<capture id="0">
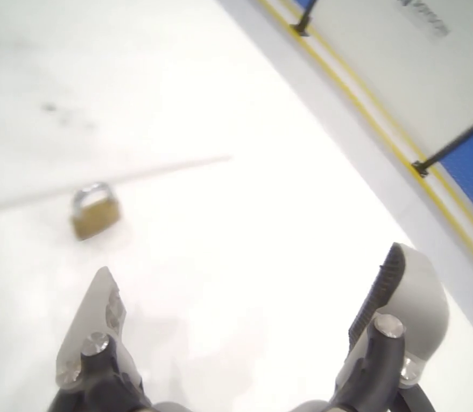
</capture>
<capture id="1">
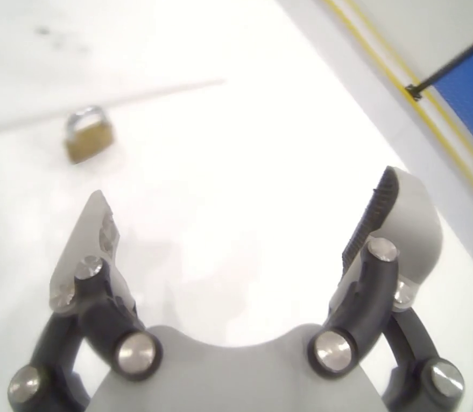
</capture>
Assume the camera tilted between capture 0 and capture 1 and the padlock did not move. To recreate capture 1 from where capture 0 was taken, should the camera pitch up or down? down
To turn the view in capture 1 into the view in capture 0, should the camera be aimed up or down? up
